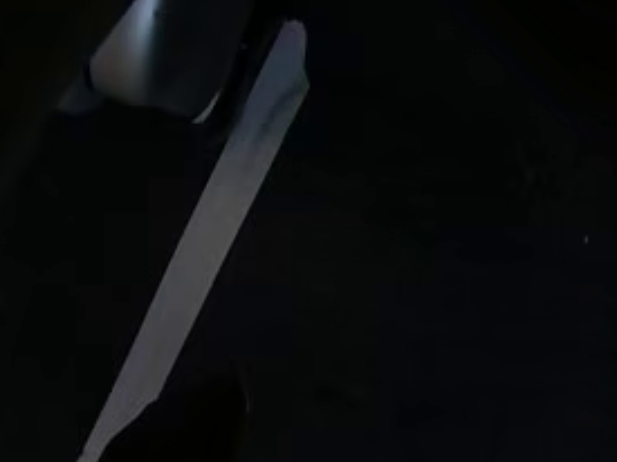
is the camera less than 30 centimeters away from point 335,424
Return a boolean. false
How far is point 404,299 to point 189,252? My estimate is 14.9 centimeters.
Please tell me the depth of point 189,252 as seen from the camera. It's roughly 61.9 centimeters from the lens.
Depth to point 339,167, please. About 59.6 centimeters.
